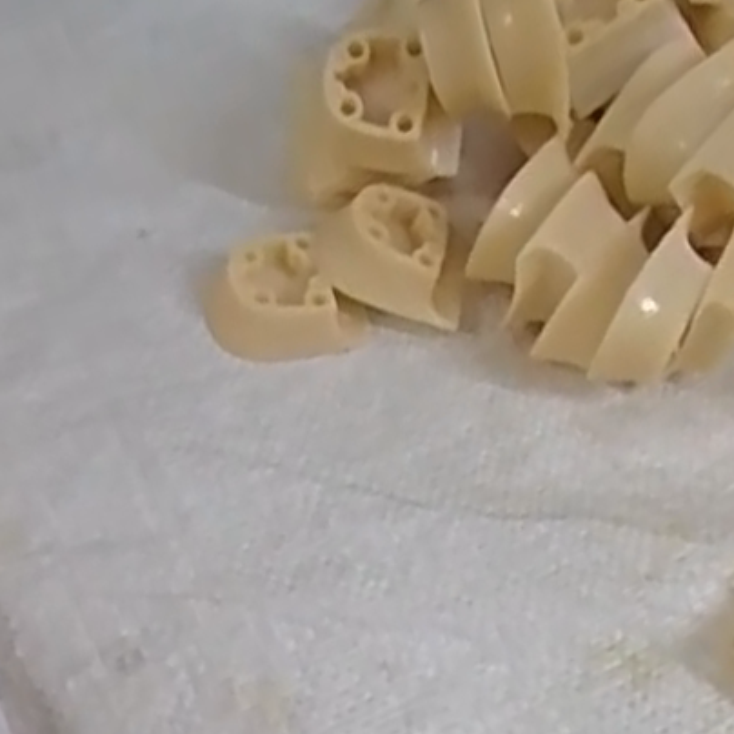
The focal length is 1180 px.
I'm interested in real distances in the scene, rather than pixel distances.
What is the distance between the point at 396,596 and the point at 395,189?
125 mm

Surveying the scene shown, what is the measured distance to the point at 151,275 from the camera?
372 millimetres

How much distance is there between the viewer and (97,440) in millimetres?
330

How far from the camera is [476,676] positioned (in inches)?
11.74

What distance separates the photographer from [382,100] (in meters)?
0.357

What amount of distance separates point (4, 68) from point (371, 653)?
236mm

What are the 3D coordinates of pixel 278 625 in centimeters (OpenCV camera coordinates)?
(-2.3, 6.7, 30.3)

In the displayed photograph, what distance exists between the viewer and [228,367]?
35.2 centimetres

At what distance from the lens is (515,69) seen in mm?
336

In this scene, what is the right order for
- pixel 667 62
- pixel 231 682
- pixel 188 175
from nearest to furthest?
pixel 231 682, pixel 667 62, pixel 188 175

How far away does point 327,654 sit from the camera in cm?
29.8

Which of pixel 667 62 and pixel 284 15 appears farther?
pixel 284 15

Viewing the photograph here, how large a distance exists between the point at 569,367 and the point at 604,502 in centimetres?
4.4

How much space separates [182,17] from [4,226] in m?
0.103

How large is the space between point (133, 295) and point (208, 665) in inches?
4.84

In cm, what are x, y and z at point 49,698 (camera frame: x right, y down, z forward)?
(-8.0, 8.4, 29.2)

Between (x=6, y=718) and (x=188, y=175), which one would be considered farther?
(x=188, y=175)

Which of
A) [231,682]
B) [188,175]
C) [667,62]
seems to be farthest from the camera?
[188,175]

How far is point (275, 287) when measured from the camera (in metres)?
0.361

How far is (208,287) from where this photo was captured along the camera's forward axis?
0.360m

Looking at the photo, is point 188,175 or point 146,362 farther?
point 188,175

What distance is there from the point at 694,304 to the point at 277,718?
0.155 m

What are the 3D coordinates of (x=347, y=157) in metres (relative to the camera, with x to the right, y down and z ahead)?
(-0.005, -0.059, 0.352)
